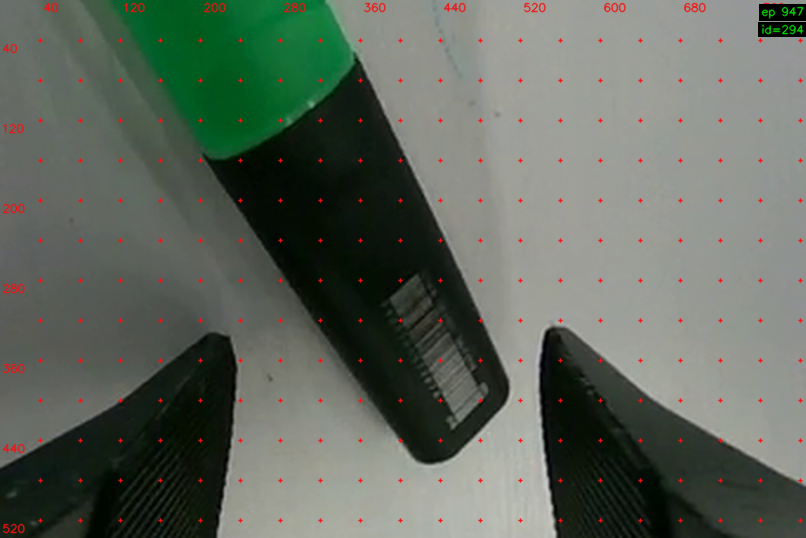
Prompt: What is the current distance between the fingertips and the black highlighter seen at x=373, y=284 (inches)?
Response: approximately 0.4 inches

